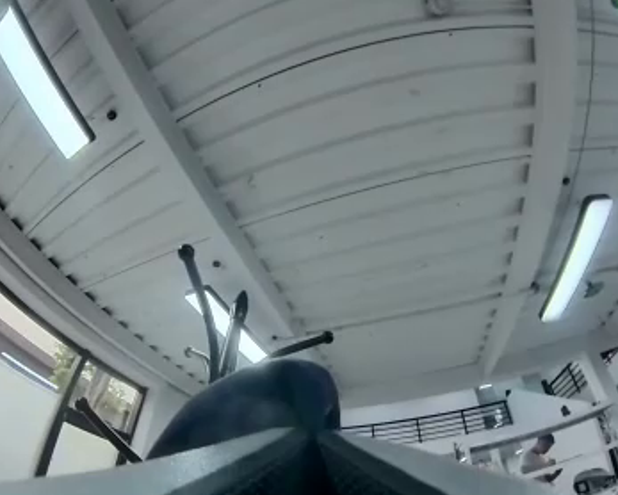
Weighing the surface at (145, 291) against the surface at (535, 136) for camera distance, the nearer is the surface at (535, 136).
Seen from the camera, the surface at (136, 186) lies at a depth of 1.52 meters.
The distance from the camera to the surface at (524, 373) is 2.43 meters.
